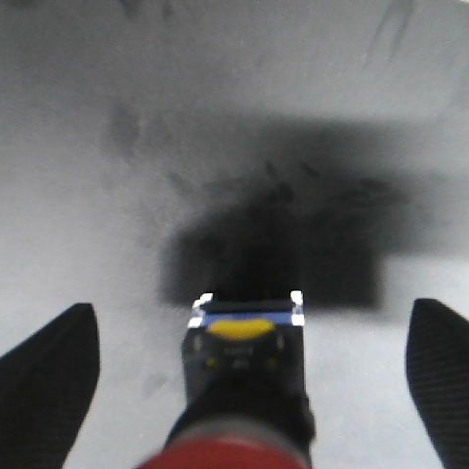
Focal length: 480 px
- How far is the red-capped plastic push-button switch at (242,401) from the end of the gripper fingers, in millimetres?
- 18 millimetres in a straight line.
